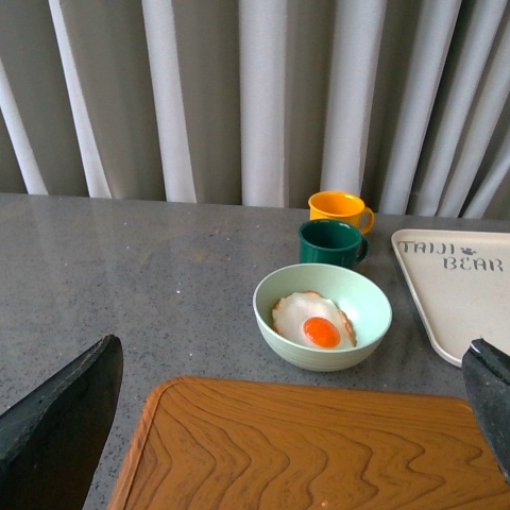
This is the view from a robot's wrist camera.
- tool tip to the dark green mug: 38.0 centimetres
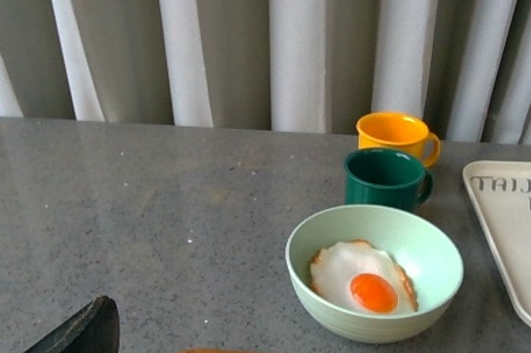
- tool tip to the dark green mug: 44.0 centimetres
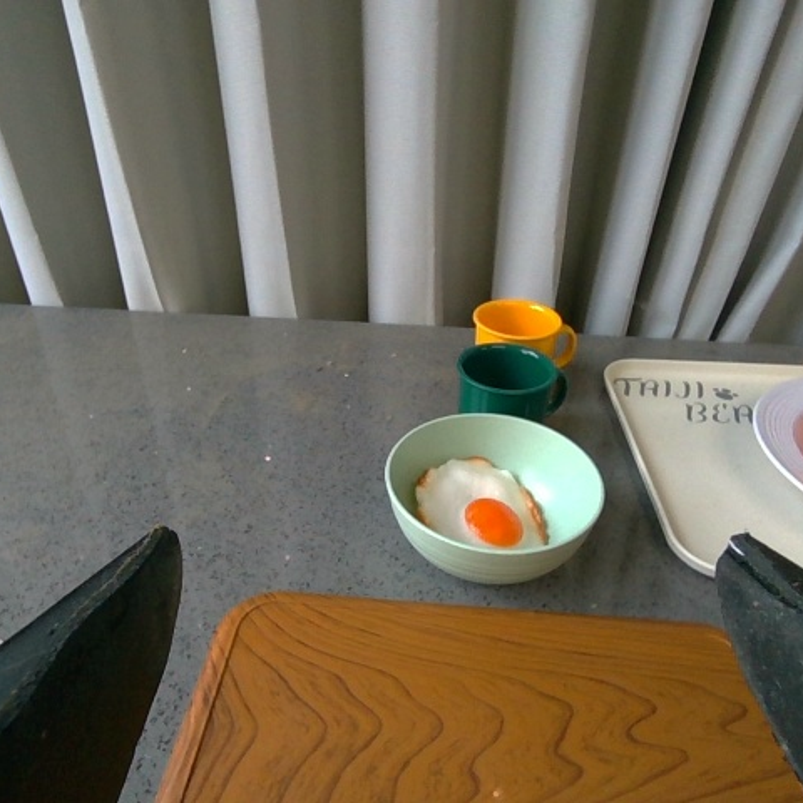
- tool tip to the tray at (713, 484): 45.0 centimetres
